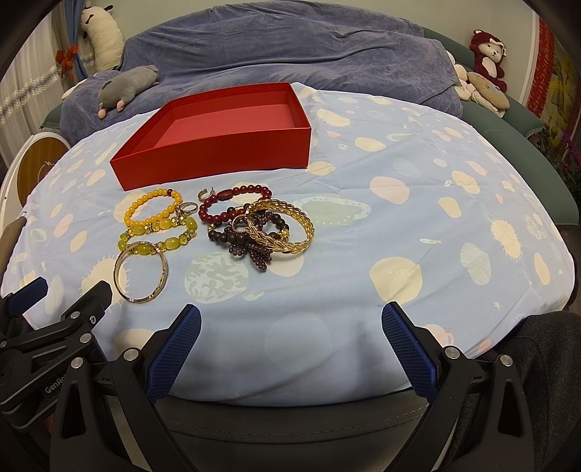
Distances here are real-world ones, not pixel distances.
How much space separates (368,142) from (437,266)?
0.209 m

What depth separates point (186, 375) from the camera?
117 millimetres

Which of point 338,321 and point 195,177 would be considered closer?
point 338,321

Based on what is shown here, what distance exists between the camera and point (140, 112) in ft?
2.433

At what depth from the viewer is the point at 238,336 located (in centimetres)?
13.5

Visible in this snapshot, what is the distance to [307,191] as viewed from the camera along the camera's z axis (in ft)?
0.718

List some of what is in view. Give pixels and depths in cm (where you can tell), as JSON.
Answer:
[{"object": "empty red box", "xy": [218, 153], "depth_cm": 21.5}, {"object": "yellow-green bead bracelet", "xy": [160, 236]}, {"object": "cloth", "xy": [399, 225], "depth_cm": 19.3}, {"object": "gold leaf bracelet", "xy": [283, 229]}, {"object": "thin metal bangle", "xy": [143, 272]}, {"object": "dark red bead bracelet", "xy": [232, 205]}]

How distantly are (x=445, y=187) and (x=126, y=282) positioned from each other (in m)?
0.365

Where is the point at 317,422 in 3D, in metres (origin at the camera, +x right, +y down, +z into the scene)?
(0.015, 0.106, 0.104)

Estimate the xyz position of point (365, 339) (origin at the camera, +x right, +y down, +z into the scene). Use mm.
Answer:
(48, 62, 134)

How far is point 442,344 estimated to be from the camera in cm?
12.4

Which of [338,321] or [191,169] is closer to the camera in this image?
[338,321]

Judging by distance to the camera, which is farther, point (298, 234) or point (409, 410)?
point (298, 234)

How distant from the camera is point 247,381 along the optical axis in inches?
4.65

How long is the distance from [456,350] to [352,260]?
11.3cm

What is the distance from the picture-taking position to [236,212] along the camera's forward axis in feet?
0.630

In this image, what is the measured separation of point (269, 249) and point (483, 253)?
21.6cm

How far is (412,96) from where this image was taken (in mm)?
785
